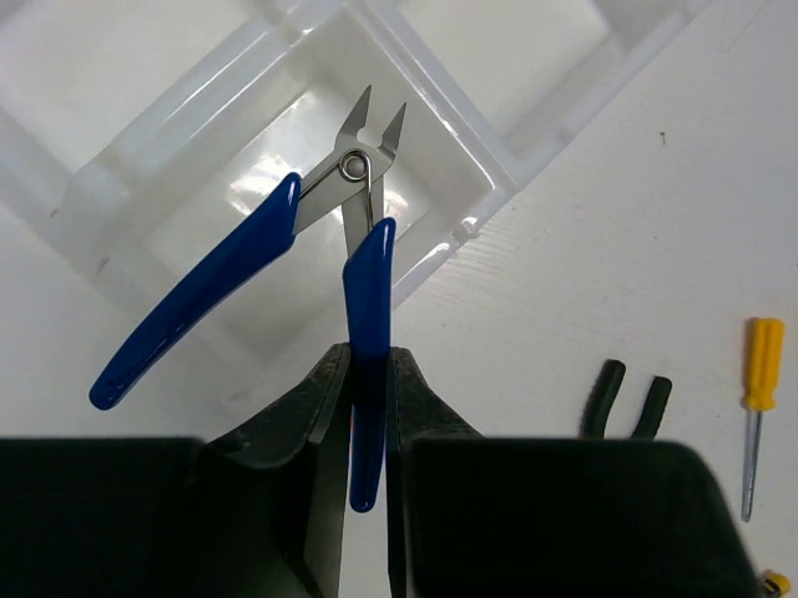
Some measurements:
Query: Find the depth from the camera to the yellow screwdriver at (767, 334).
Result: 34.5 centimetres
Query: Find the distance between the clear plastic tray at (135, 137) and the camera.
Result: 19.5 centimetres
